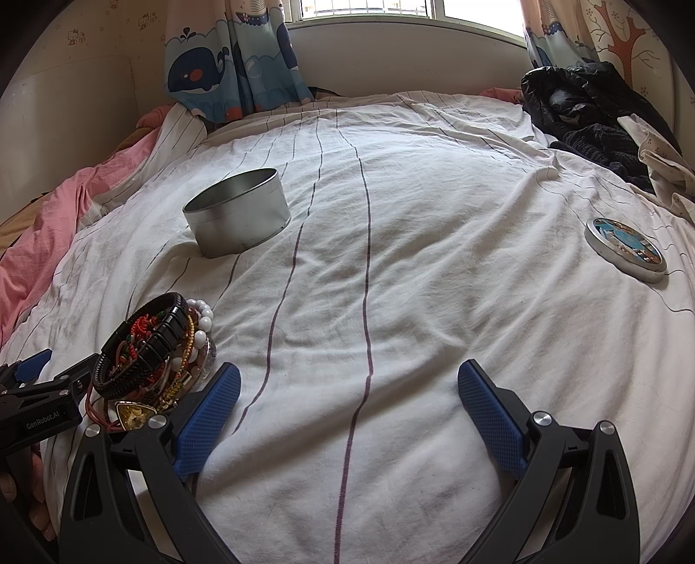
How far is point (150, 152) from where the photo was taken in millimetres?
509

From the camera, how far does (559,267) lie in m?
0.14

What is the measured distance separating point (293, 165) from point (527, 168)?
353mm

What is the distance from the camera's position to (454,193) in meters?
0.22

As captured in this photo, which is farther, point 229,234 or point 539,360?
point 229,234

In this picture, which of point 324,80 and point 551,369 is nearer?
point 551,369

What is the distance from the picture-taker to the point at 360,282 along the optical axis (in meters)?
0.17

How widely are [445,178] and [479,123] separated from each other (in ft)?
1.57

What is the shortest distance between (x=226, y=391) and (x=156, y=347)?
1.69 inches

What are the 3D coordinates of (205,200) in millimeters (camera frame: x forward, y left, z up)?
(241, 151, 96)

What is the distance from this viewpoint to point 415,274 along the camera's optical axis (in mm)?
163

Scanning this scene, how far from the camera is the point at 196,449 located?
68 millimetres

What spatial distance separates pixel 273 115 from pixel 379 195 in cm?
79.2

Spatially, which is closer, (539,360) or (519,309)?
(539,360)

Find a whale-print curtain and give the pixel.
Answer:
(226, 57)

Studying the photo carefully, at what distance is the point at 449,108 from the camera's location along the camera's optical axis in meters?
0.65

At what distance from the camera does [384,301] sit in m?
0.15

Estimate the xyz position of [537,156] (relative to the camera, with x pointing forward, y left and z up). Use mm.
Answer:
(369, -361, 259)
